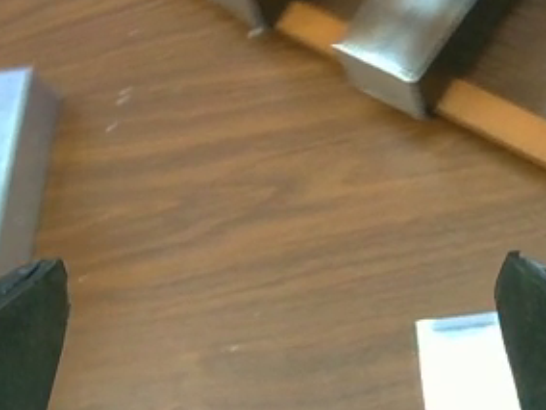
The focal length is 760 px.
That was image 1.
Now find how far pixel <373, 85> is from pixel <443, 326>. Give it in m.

0.128m

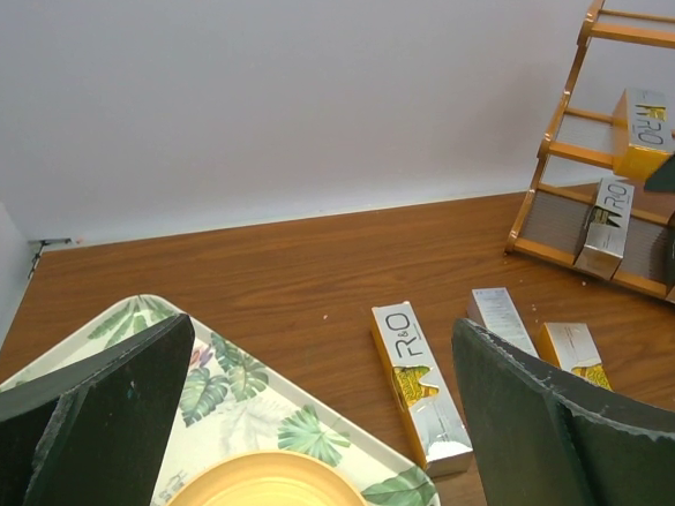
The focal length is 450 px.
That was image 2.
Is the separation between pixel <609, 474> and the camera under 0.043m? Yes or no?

No

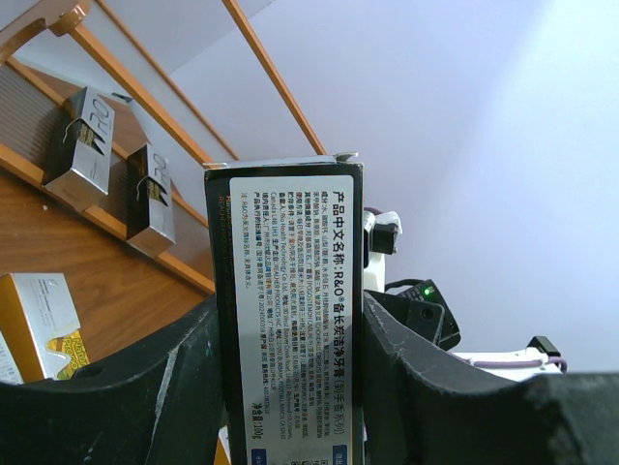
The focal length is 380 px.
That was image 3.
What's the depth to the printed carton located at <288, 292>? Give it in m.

0.113m

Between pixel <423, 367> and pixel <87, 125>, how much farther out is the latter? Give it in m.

0.382m

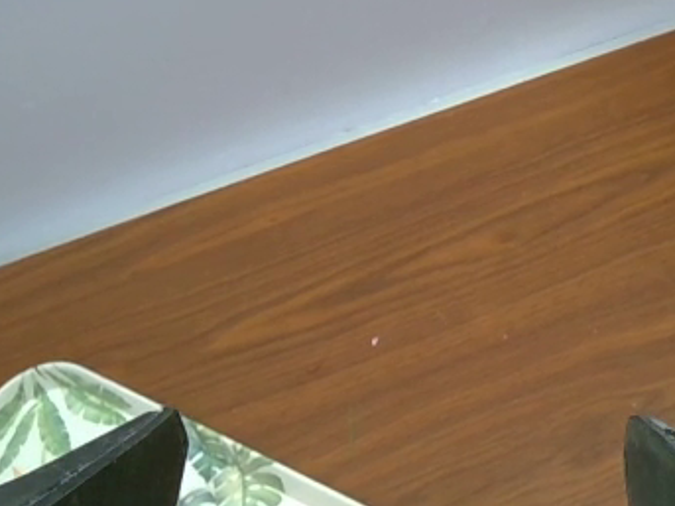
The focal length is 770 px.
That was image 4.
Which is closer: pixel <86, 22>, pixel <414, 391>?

Pixel <414, 391>

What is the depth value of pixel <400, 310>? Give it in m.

0.528m

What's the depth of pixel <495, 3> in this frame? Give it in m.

0.644m

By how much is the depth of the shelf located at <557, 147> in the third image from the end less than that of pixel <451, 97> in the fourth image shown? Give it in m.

0.102m

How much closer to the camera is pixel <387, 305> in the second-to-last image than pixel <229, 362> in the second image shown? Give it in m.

0.243m

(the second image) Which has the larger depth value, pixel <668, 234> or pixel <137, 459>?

Pixel <668, 234>

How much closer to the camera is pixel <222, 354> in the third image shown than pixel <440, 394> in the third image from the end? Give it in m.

0.357m

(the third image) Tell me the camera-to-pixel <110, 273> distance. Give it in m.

0.456m

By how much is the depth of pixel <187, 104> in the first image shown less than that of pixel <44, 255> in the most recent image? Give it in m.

0.201m

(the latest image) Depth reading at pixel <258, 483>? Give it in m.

0.463m

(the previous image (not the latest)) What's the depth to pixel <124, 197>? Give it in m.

0.521m

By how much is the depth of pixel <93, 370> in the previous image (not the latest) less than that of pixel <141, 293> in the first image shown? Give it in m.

0.356m

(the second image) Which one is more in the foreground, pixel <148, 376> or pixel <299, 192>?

Pixel <148, 376>

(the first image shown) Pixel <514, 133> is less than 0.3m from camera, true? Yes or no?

No

